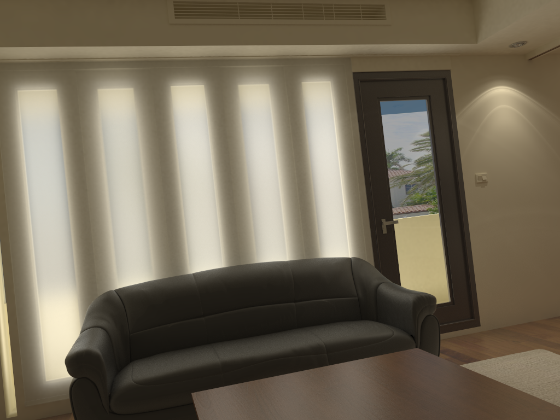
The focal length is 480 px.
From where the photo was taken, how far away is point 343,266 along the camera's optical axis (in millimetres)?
3817

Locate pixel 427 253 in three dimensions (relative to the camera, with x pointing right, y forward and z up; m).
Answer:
(1.36, 4.47, -0.40)

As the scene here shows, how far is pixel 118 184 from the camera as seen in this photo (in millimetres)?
3702

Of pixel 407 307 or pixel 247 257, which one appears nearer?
pixel 407 307

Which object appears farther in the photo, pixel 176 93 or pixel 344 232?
pixel 344 232

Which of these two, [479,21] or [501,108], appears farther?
[501,108]

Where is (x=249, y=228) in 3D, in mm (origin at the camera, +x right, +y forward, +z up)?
(-248, 3956, -154)

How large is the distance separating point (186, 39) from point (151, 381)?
241 centimetres

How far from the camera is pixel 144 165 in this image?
12.3 ft

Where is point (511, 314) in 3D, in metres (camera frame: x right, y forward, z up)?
(2.20, 4.61, -0.99)

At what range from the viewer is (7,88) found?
3.53 meters

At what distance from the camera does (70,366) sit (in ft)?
8.57

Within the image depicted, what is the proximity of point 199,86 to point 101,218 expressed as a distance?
129 cm

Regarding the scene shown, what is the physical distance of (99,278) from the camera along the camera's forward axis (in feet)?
11.9

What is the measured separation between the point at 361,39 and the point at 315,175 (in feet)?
3.88

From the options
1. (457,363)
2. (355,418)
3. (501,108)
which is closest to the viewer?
(355,418)

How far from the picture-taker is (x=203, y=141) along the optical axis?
389 cm

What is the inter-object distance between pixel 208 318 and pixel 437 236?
2308 mm

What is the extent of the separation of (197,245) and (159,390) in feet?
4.40

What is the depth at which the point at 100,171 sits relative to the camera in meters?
3.67

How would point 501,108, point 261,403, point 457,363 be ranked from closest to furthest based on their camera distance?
point 261,403
point 457,363
point 501,108

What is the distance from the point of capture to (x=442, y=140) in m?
4.53

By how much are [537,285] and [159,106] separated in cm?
388
